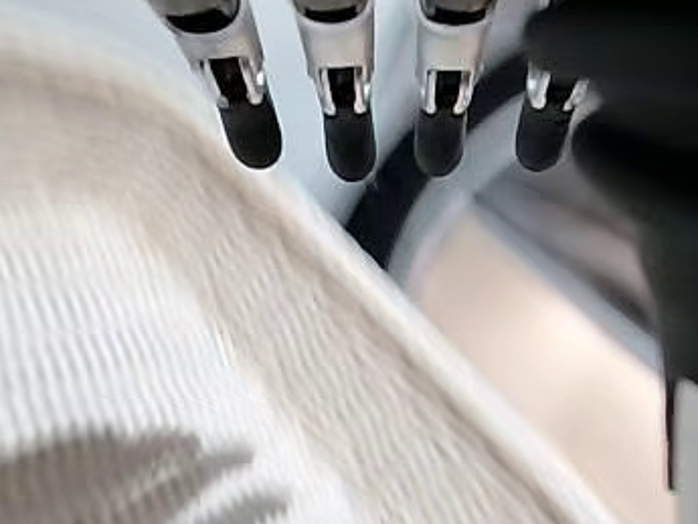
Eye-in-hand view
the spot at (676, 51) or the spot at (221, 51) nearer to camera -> the spot at (676, 51)
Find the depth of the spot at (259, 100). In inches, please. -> roughly 6.4 inches
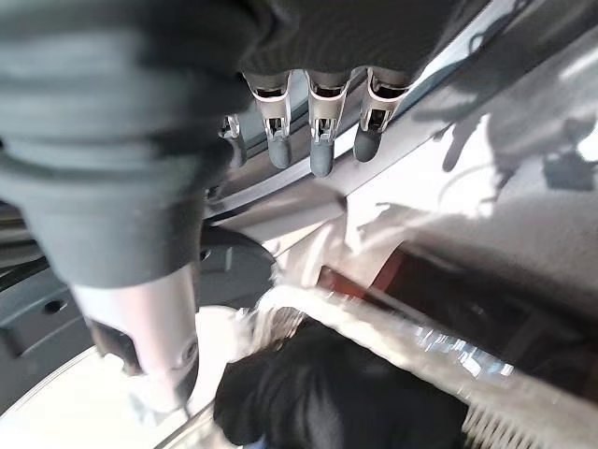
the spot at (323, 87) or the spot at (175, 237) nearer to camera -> the spot at (175, 237)
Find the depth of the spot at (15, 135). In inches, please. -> roughly 1.8 inches
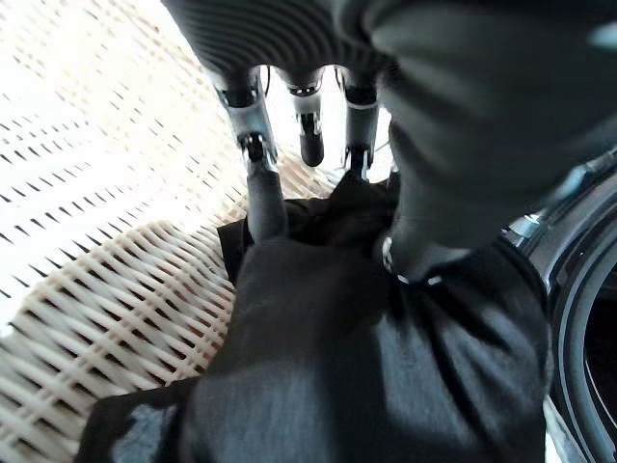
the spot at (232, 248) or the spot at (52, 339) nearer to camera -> the spot at (52, 339)
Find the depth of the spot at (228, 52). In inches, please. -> roughly 3.2 inches
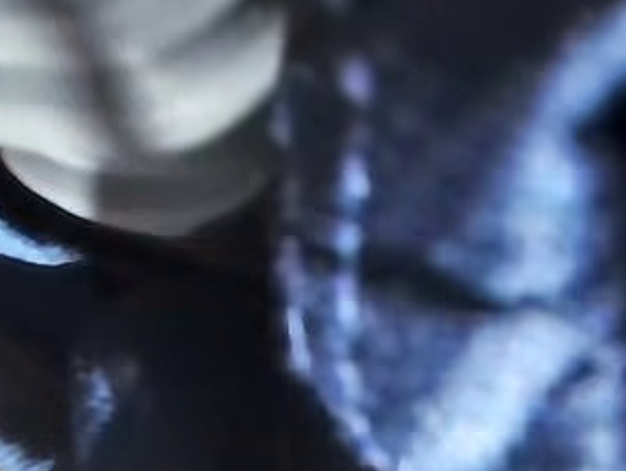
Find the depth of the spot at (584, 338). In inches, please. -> roughly 2.7 inches
